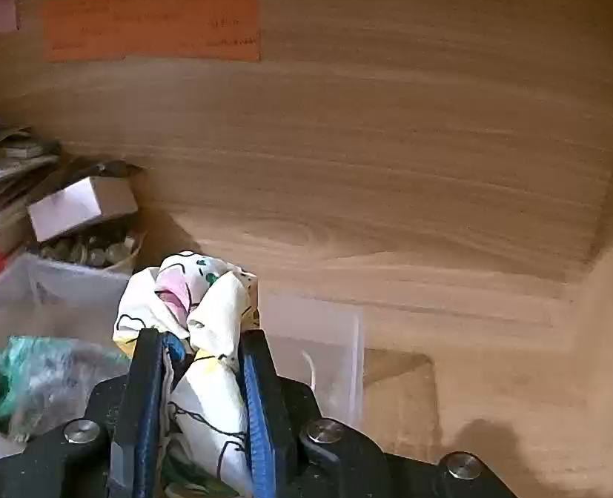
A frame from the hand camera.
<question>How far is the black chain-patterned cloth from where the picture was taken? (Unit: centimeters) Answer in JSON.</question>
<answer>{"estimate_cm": null}</answer>
